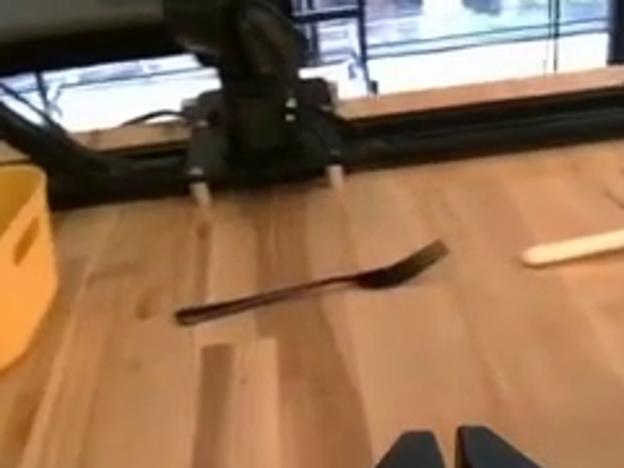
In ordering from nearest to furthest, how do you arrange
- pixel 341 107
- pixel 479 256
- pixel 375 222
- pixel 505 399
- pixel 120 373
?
pixel 505 399, pixel 120 373, pixel 479 256, pixel 375 222, pixel 341 107

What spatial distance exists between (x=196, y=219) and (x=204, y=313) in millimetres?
139

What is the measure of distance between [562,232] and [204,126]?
1.119ft

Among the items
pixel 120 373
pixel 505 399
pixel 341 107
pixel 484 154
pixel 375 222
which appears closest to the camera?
pixel 505 399

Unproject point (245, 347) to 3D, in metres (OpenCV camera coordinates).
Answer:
(-0.038, 0.067, 0.492)

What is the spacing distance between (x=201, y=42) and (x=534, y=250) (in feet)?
0.938

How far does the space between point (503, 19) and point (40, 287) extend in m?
3.165

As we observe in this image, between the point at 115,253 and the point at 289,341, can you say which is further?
the point at 115,253

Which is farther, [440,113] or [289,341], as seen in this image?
[440,113]

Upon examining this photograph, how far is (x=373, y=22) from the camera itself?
11.330ft

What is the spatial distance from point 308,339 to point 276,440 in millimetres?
89

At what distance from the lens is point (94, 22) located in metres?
1.049

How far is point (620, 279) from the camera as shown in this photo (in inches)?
20.01

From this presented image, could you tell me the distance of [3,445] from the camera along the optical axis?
17.21 inches

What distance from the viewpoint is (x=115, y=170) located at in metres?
0.700

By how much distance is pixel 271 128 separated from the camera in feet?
2.255

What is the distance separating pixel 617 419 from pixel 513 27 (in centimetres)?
322.8

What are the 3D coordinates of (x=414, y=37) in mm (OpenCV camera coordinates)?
(421, -780, 3475)

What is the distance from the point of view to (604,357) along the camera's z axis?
0.442 m

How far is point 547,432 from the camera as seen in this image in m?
0.396

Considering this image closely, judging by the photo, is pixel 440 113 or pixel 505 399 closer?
pixel 505 399

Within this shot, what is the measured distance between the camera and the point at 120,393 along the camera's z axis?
46.7 centimetres

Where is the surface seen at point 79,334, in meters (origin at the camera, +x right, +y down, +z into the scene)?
(-0.143, 0.063, 0.528)
